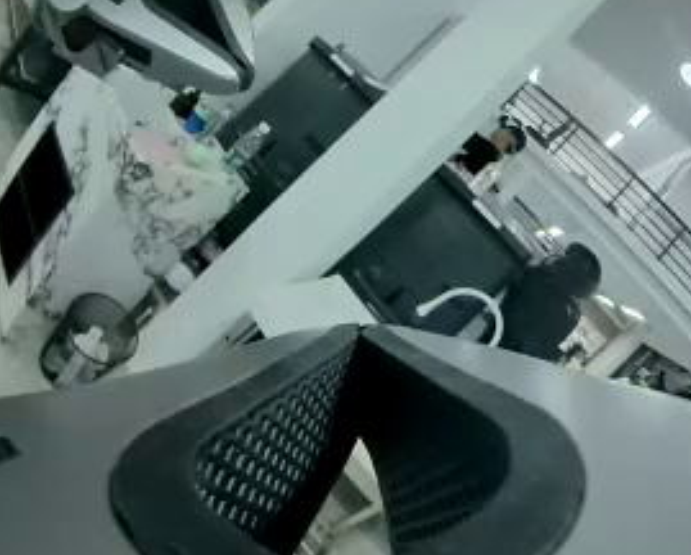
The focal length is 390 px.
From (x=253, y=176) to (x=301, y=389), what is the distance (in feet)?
5.158

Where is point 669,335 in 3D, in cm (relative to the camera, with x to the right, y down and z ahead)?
(497.9, 126.8, 528.4)

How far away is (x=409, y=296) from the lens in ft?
4.949

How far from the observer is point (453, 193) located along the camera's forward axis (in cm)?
140.4

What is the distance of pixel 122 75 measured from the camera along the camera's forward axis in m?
0.990

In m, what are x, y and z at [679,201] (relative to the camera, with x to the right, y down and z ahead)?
(5.296, -0.803, 4.991)

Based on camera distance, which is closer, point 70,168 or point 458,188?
point 70,168

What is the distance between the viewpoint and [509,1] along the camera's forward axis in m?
0.866

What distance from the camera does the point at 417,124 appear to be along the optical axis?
1007 millimetres

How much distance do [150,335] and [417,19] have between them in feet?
6.978

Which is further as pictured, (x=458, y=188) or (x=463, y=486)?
(x=458, y=188)

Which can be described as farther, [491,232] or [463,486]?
[491,232]

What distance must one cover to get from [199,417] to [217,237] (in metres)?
1.666

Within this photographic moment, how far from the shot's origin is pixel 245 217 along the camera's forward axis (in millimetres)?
1597

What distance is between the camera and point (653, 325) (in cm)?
539.3

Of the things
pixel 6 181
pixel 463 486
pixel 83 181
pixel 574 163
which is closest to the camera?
pixel 463 486

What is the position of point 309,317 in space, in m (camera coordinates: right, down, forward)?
(-0.093, 0.105, 1.052)

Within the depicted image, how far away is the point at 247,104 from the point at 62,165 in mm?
896

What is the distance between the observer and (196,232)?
123.8cm

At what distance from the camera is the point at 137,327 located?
4.630ft

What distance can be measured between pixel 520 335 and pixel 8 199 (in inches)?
71.73

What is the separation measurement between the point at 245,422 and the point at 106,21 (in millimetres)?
216

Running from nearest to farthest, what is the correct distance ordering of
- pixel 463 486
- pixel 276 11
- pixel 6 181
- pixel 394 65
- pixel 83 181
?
pixel 463 486, pixel 83 181, pixel 6 181, pixel 276 11, pixel 394 65
